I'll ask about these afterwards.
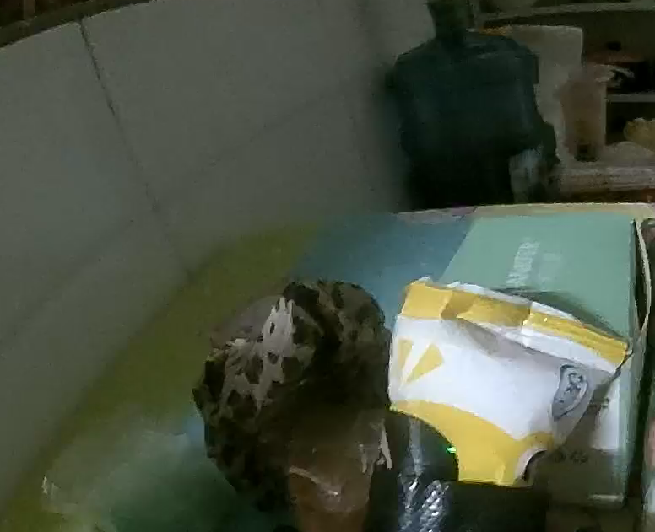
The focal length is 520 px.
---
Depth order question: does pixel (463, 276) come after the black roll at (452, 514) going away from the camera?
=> Yes.
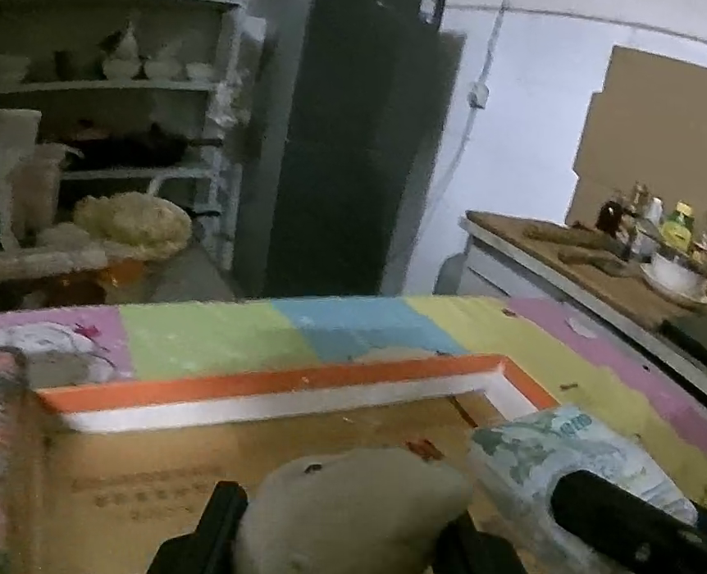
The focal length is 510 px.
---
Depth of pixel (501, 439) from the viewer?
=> 166 mm.
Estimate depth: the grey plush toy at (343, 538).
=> 84 mm.
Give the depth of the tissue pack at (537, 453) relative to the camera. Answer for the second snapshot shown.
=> 155 mm.
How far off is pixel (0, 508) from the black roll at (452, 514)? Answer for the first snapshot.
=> 315 mm.
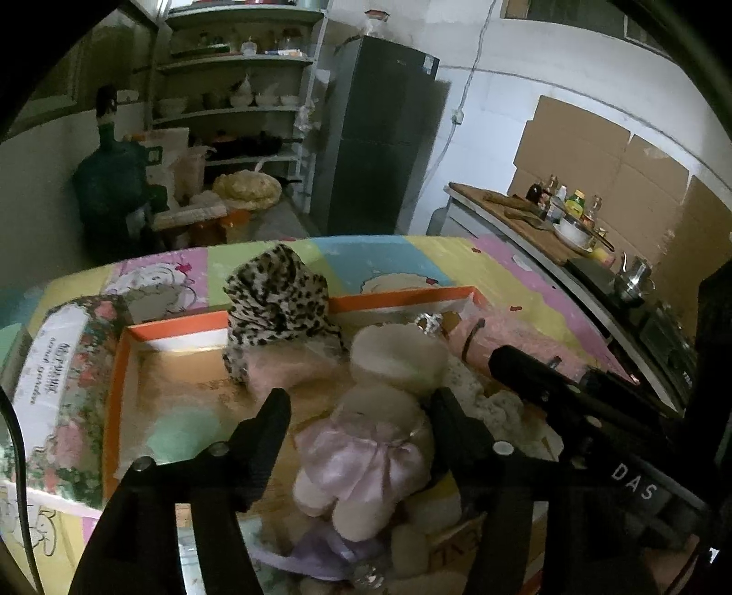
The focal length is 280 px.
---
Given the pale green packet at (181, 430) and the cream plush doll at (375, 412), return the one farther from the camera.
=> The pale green packet.
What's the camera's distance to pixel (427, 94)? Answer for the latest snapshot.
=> 1371 mm.
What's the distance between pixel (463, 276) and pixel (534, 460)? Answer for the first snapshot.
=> 78 mm.
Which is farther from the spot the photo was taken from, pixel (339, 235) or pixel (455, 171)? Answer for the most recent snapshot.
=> Pixel (339, 235).
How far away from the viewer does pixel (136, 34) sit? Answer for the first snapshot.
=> 426 mm.
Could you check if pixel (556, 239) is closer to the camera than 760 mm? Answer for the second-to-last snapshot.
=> No.
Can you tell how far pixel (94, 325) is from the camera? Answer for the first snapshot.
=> 371 mm.
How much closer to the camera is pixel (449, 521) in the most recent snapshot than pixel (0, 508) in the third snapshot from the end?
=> 165 mm.
